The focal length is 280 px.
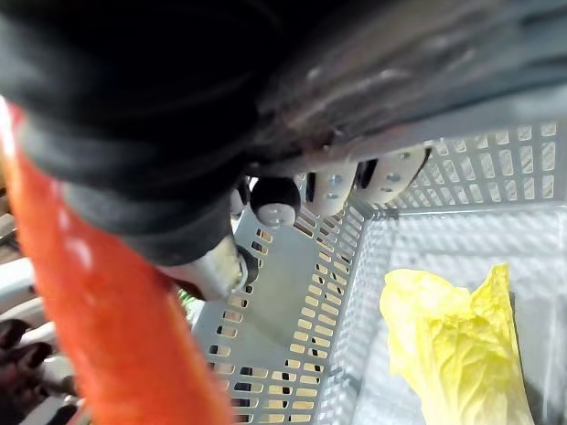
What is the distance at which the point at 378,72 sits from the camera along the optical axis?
5.1cm

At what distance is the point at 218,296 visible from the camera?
102mm

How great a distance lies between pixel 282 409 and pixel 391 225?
0.23 m

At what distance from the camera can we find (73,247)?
0.07 m

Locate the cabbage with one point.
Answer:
[448,344]

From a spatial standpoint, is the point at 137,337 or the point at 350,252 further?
the point at 350,252

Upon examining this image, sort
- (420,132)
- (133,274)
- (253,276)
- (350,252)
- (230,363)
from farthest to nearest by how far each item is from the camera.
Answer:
(350,252) → (230,363) → (253,276) → (133,274) → (420,132)

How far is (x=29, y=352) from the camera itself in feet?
0.45

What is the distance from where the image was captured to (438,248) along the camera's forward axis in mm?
296

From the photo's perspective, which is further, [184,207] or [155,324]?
[155,324]

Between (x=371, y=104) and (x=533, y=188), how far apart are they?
26.3cm

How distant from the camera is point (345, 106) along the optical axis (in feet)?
0.19

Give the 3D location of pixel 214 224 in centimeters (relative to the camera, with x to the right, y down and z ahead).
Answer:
(-1.9, 0.3, 7.4)

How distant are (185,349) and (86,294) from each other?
36 mm

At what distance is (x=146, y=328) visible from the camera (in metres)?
0.09

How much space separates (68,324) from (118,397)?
0.03 meters

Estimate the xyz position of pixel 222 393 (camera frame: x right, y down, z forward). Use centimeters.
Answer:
(-2.4, 7.2, 10.7)

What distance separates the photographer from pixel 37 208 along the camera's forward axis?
69 mm
